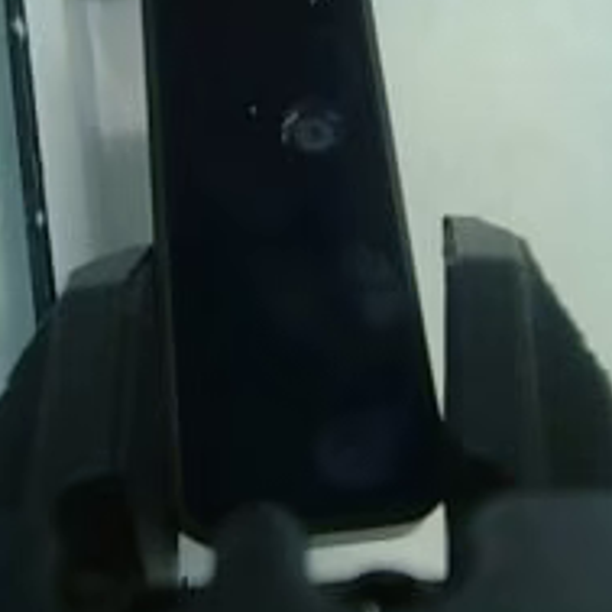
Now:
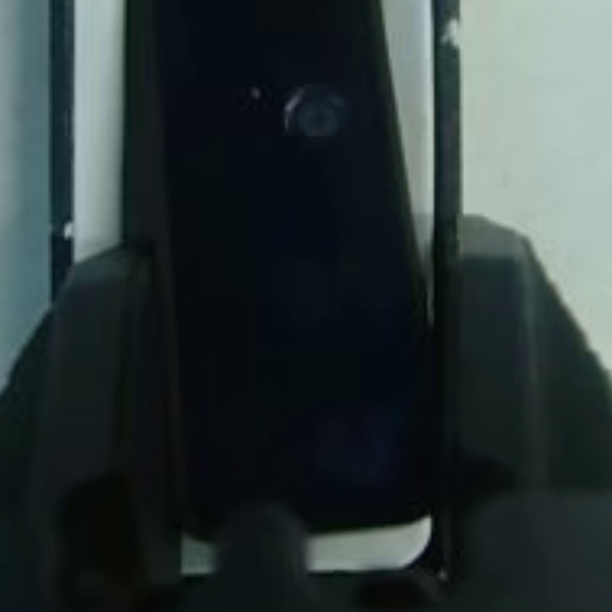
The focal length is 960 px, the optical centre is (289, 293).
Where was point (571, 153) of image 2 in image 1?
[454, 139]
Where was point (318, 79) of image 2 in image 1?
moved
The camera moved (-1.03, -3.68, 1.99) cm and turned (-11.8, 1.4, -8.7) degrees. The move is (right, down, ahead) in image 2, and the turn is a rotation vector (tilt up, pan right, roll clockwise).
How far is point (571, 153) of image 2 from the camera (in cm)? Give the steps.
Same point in image 1: (454, 139)
Lens distortion: small
Corrected for the turn = (454, 139) rotated by (11.8, -1.4, 8.7) degrees = (476, -45)
Parallax in y = -45 - 153 = -198 px
Pixels from centre = -45 - 293 = -338 px
Depth = (focal length · move down - pixels from centre · move ahead) / parallax = (960 · (-3.68) - (-338) · 1.99) / (-198) = (-3532.8 - (-672.62)) / (-198) = -2860.18 / (-198) = 14.4 cm
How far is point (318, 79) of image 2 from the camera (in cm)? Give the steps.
Same point in image 1: it moved, so can't triangulate
Depth by eye ≈ 11.1 cm
